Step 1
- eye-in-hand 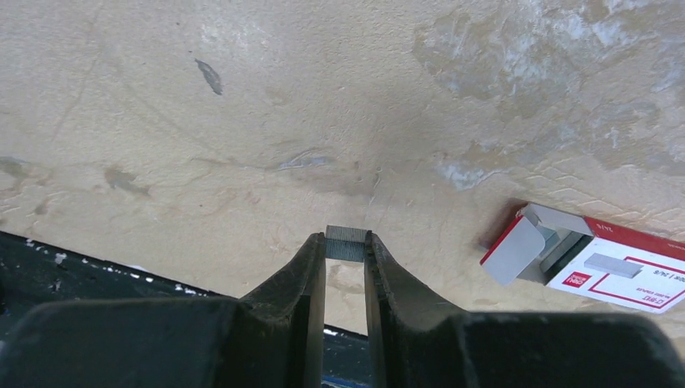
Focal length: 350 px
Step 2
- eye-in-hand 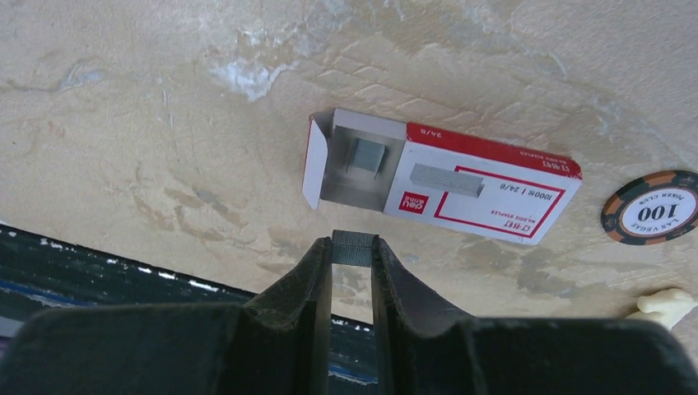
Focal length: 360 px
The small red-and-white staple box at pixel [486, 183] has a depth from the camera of 5.3 inches.
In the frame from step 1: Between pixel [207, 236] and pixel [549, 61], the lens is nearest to pixel [549, 61].
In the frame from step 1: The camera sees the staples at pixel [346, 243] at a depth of 5.8 inches.
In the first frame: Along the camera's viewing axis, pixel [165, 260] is 8.2 inches out.
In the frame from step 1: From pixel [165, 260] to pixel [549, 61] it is 8.5 inches.
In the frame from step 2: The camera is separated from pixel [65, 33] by 5.2 inches.
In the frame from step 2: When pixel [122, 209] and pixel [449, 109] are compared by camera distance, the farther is pixel [122, 209].
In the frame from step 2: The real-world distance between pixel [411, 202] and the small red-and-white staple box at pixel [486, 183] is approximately 1.2 inches.
